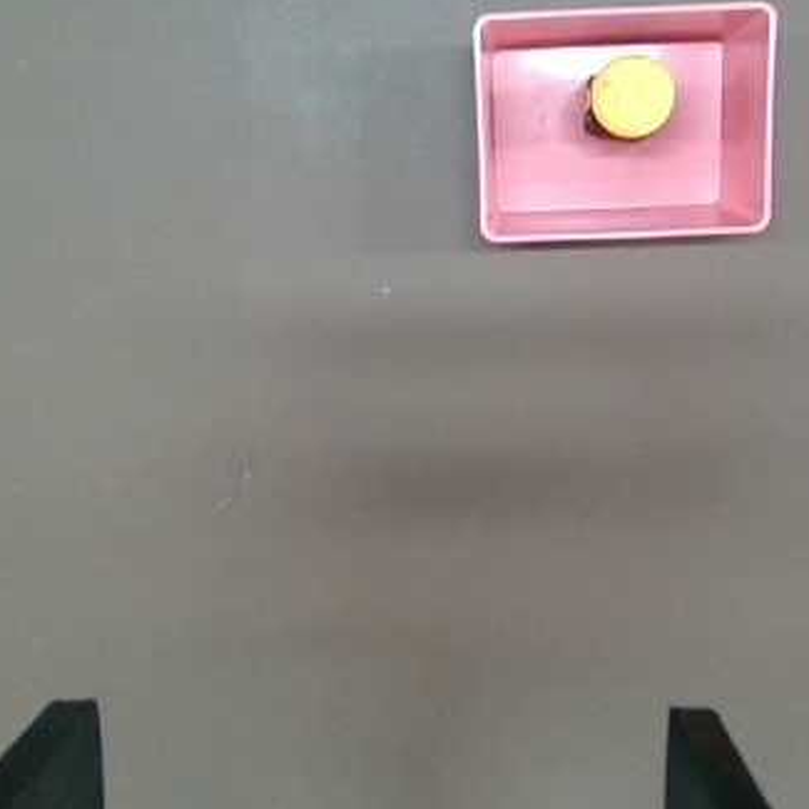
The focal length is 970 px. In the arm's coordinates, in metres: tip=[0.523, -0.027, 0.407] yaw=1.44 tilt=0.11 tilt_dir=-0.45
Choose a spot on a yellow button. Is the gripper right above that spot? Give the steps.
Yellow button: pixel (635, 90)
Spot straight below the gripper: (454, 332)
Gap right in the image ≈ 0.089 m
Gap up in the image ≈ 0.129 m
Image right, in the arm's axes = (cos(yaw), sin(yaw)) = (cos(1.44), sin(1.44)) = (0.130, 0.991)
Image up, in the arm's axes = (-sin(yaw), cos(yaw)) = (-0.991, 0.130)
Move = gap right × image right + gap up × image up = 0.089 × (0.130, 0.991) + 0.129 × (-0.991, 0.130) = (-0.116, 0.105) m
Target = tip + move = (0.523, -0.027) + (-0.116, 0.105) = (0.407, 0.078) m
Length of the move = √((-0.116)² + 0.105²) = 0.156 m
Lined up (within 0.02 m)? 0.156 ≥ 0.02, so no
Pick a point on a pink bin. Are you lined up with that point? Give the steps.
Pink bin: pixel (558, 180)
Spot straight below the gripper: (454, 332)
Gap right in the image ≈ 0.059 m
Gap up in the image ≈ 0.086 m
Image right, in the arm's axes = (cos(yaw), sin(yaw)) = (cos(1.44), sin(1.44)) = (0.130, 0.991)
Image up, in the arm's axes = (-sin(yaw), cos(yaw)) = (-0.991, 0.130)
Move = gap right × image right + gap up × image up = 0.059 × (0.130, 0.991) + 0.086 × (-0.991, 0.130) = (-0.078, 0.070) m
Target = tip + move = (0.523, -0.027) + (-0.078, 0.070) = (0.445, 0.043) m
Length of the move = √((-0.078)² + 0.070²) = 0.105 m
Lined up (within 0.02 m)? 0.105 ≥ 0.02, so no
